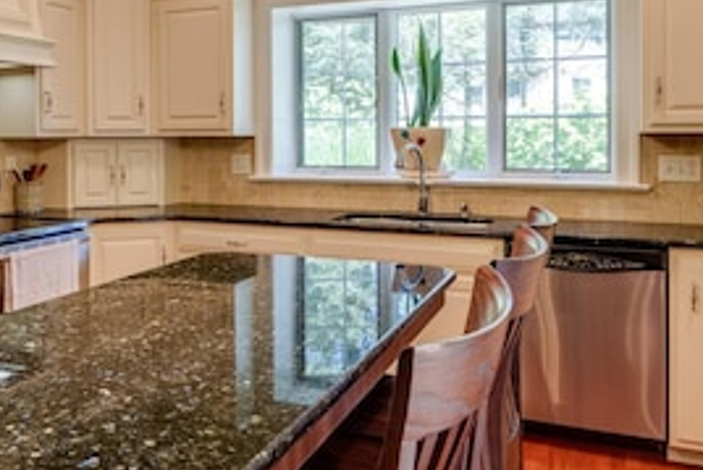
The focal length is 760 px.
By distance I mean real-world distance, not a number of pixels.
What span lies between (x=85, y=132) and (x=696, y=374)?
298 centimetres

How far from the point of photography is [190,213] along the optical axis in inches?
155

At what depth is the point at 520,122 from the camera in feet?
13.2

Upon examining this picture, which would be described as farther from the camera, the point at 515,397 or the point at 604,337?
the point at 604,337

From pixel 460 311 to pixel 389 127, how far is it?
3.83ft

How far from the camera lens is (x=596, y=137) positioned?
12.9 feet

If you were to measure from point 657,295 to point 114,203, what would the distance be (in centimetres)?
272

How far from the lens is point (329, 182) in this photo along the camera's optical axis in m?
4.17

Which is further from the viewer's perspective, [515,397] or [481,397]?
[515,397]

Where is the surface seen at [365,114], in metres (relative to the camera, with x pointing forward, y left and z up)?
(4.29, -0.06, 0.69)

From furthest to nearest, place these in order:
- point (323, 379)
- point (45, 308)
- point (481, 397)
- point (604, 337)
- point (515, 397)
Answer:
point (604, 337) → point (515, 397) → point (45, 308) → point (323, 379) → point (481, 397)

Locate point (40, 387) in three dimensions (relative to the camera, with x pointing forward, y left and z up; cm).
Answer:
(116, 49, -24)

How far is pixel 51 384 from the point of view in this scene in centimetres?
117

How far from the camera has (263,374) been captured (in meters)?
1.26

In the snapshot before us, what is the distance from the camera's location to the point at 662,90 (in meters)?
3.36

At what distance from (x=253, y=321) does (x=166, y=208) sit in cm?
274

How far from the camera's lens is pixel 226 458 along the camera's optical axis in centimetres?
93

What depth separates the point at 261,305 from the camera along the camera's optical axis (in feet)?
5.71

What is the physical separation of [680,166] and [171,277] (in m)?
2.54

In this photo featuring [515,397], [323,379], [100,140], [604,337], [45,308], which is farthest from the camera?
[100,140]

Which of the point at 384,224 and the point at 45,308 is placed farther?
the point at 384,224

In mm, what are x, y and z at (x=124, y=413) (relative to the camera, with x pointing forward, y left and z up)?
(1064, 323, -247)

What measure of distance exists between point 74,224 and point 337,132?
1597mm
